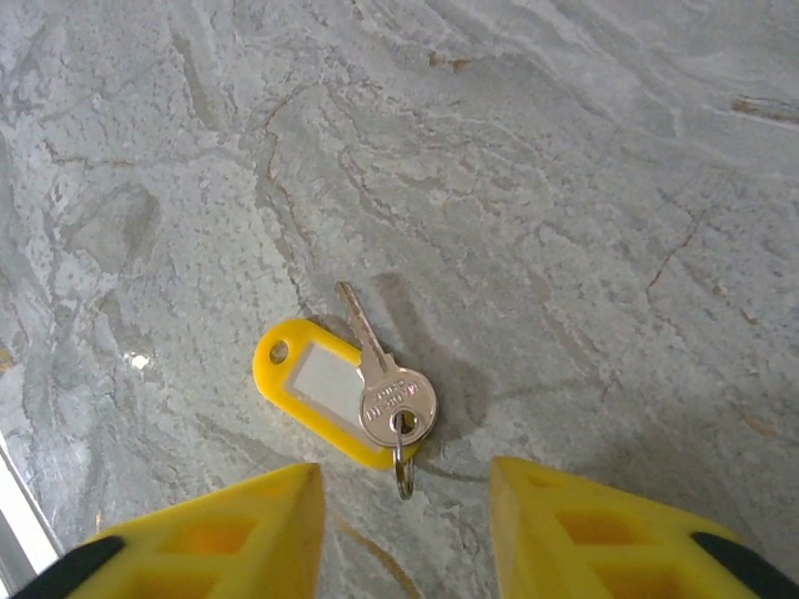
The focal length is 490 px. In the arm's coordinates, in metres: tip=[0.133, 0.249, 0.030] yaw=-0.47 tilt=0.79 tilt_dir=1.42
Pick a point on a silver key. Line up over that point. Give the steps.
Silver key: at (397, 398)
Spot straight below the gripper: (427, 479)
Gap right in the picture ≈ -0.006 m
Gap up in the picture ≈ 0.018 m
Picture right, in the arm's axes = (cos(yaw), sin(yaw)) = (cos(-0.47), sin(-0.47)) = (0.892, -0.453)
Picture up, in the arm's axes = (-sin(yaw), cos(yaw)) = (0.453, 0.892)
Move = gap right × picture right + gap up × picture up = -0.006 × (0.892, -0.453) + 0.018 × (0.453, 0.892) = (0.003, 0.019) m
New position = tip + move = (0.133, 0.249) + (0.003, 0.019) = (0.136, 0.268) m
Distance to move = √(0.003² + 0.019²) = 0.019 m
Lined up already (within 0.02 m)? 0.019 < 0.02, so yes
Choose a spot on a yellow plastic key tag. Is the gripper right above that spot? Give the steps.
Yellow plastic key tag: at (306, 373)
Spot straight below the gripper: (427, 479)
Gap right in the picture ≈ -0.029 m
Gap up in the picture ≈ 0.024 m
Picture right, in the arm's axes = (cos(yaw), sin(yaw)) = (cos(-0.47), sin(-0.47)) = (0.892, -0.453)
Picture up, in the arm's axes = (-sin(yaw), cos(yaw)) = (0.453, 0.892)
Move = gap right × picture right + gap up × picture up = -0.029 × (0.892, -0.453) + 0.024 × (0.453, 0.892) = (-0.015, 0.035) m
New position = tip + move = (0.133, 0.249) + (-0.015, 0.035) = (0.118, 0.284) m
Distance to move = √((-0.015)² + 0.035²) = 0.038 m
Lined up (within 0.02 m)? 0.038 ≥ 0.02, so no
